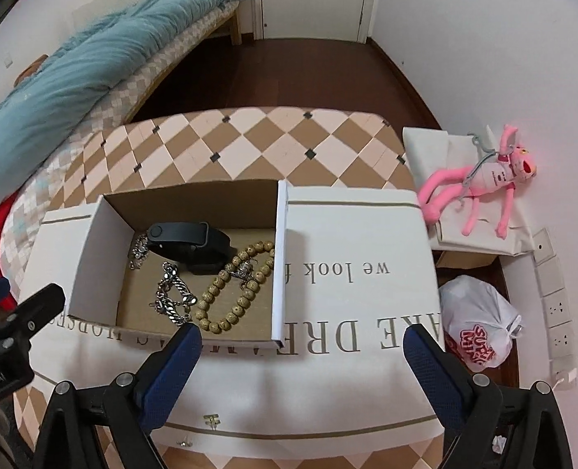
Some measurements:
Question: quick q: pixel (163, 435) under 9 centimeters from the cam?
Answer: no

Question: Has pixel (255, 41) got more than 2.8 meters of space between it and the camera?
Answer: no

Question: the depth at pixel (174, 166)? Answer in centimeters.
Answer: It's about 29.9 centimeters away.

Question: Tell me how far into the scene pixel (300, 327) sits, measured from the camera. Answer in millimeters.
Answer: I'd estimate 205 millimeters.

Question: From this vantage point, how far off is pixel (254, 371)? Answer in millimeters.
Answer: Pixel (254, 371) sits about 187 millimeters away.

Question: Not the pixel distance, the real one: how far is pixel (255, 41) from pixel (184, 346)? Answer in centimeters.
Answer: My estimate is 225.8 centimeters.

